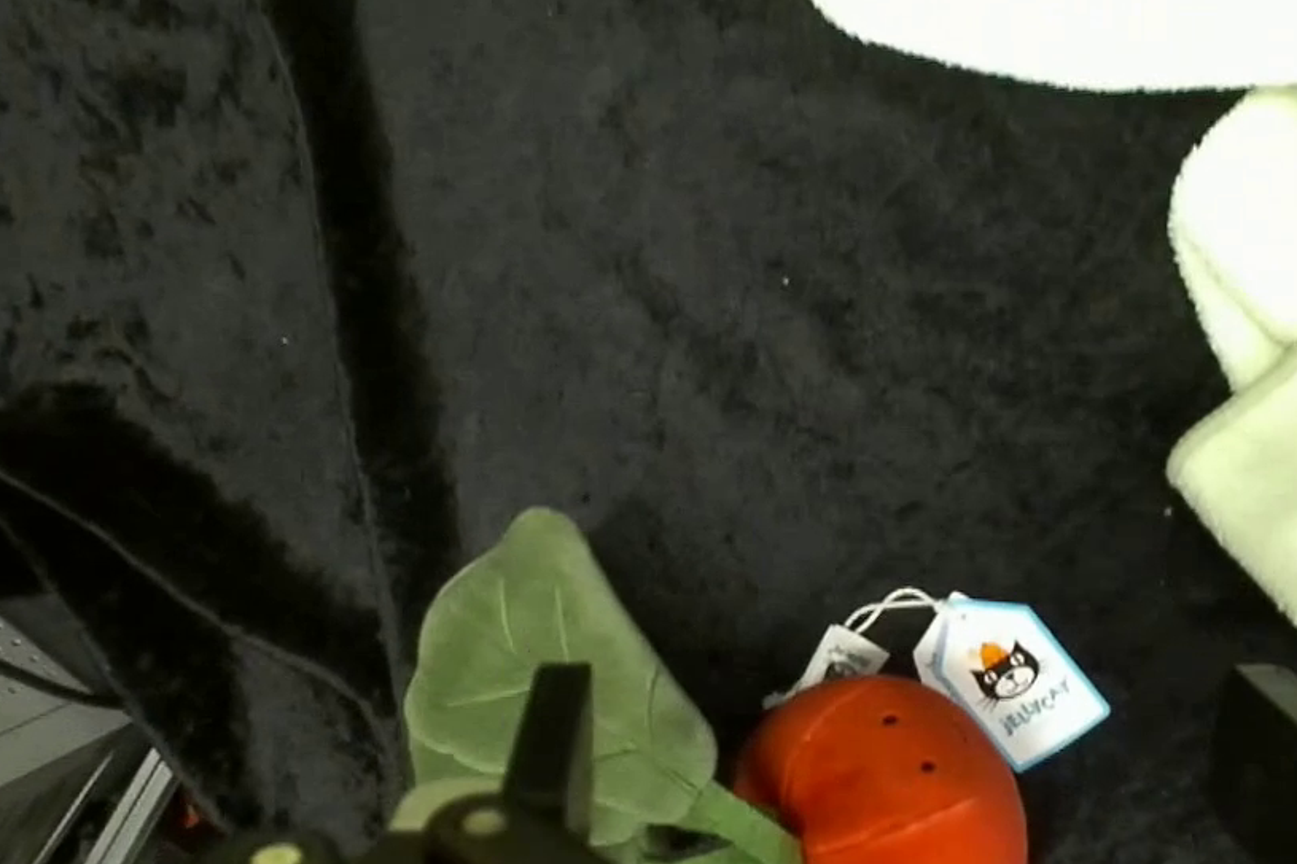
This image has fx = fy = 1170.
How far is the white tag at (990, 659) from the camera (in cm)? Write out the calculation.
Physical span ≈ 5.6 cm
Opposite edges: (934, 603), (1073, 742)
Span in pixels = √((1073 - 934)² + (742 - 603)²) = 197 px
Depth = focal length · physical span / span in pixels = 1170 · 5.6 / 197 = 33.3 cm
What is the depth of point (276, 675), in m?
0.393
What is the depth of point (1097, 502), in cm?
32.0
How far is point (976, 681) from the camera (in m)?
0.336
